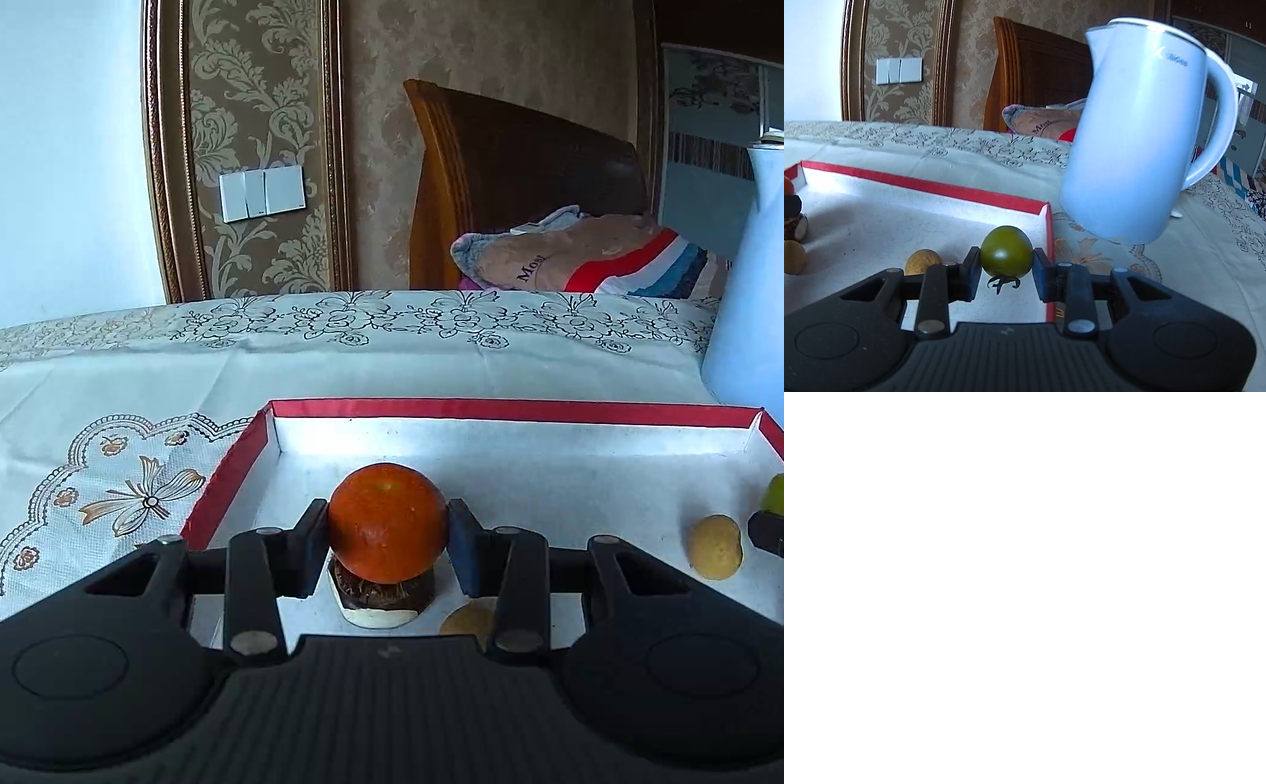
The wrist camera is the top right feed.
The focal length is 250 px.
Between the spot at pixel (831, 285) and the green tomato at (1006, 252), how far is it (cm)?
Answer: About 14.8 cm, straight-line.
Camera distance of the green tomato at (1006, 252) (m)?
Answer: Maybe 0.133 m.
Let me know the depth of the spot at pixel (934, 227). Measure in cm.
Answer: It's roughly 23.4 cm from the lens.
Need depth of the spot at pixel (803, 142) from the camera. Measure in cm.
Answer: Around 35.7 cm.
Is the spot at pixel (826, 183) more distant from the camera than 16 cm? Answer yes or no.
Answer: yes
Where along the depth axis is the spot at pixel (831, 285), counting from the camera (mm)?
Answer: Close to 150 mm.
